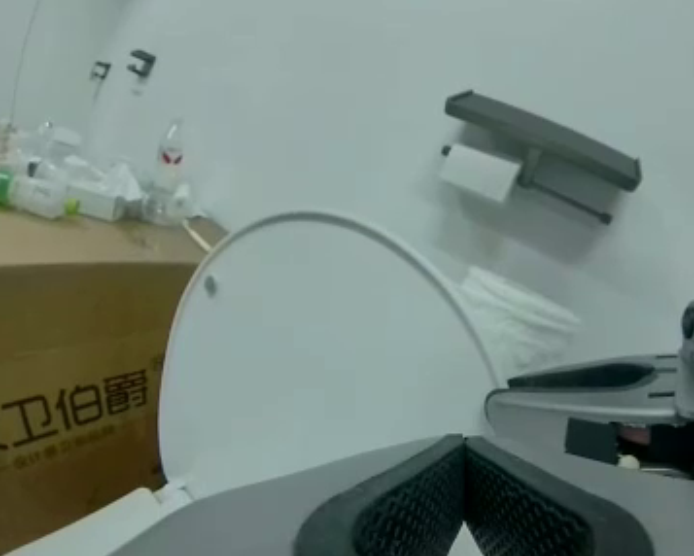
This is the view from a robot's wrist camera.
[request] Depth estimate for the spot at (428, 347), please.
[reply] 6.3 in
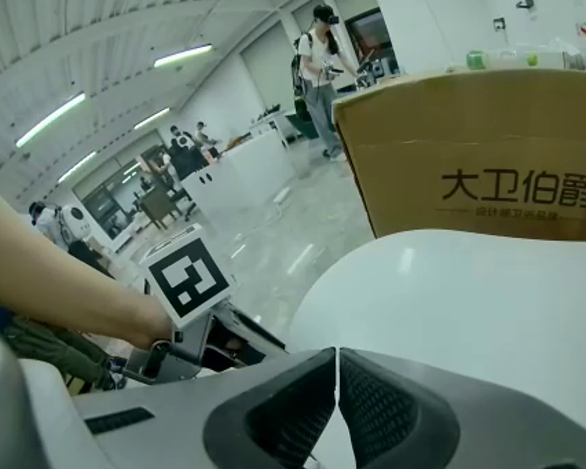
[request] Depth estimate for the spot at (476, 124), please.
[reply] 10.3 in
